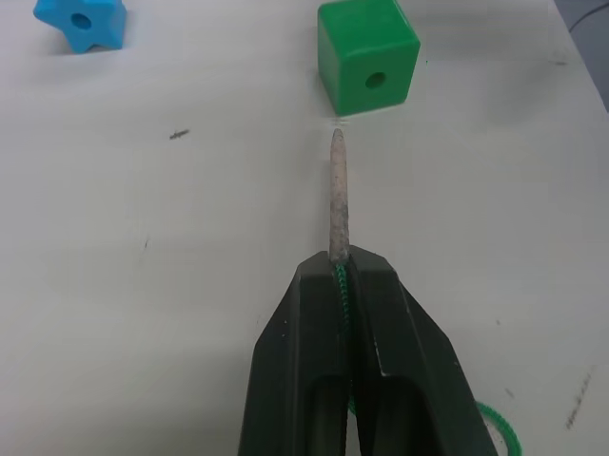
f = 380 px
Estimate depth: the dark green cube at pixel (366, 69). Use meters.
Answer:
about 0.13 metres
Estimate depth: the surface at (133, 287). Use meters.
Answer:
about 0.12 metres
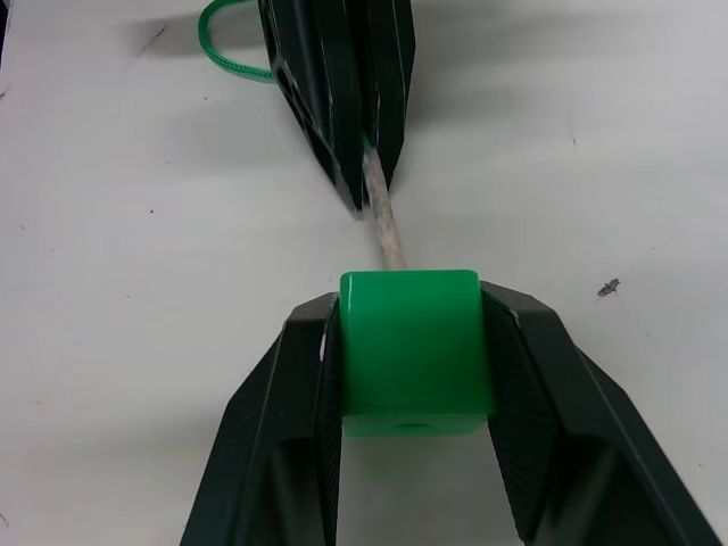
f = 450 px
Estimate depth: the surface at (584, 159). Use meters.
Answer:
about 0.13 metres
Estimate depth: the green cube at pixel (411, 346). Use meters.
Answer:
about 0.08 metres
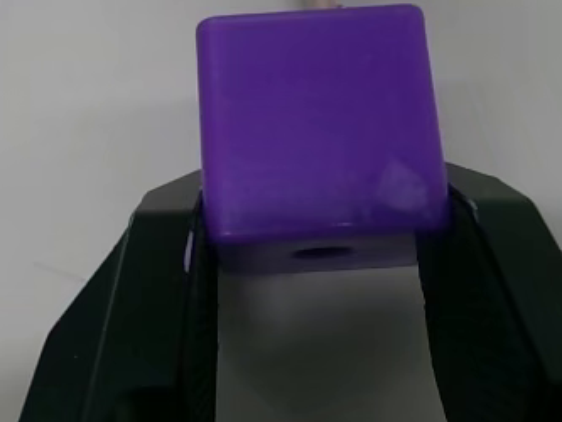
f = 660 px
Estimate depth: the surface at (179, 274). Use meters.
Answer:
about 0.07 metres
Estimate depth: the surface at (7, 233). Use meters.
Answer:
about 0.10 metres
